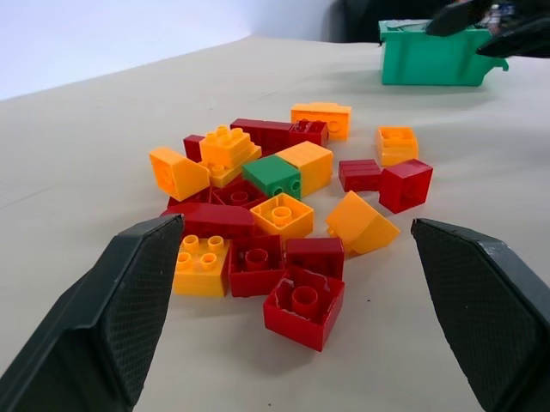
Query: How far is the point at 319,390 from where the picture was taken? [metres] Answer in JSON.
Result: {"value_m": 0.146}
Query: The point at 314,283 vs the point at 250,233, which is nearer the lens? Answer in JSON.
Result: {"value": "point at 314,283"}
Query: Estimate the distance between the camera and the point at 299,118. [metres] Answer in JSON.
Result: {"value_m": 0.352}
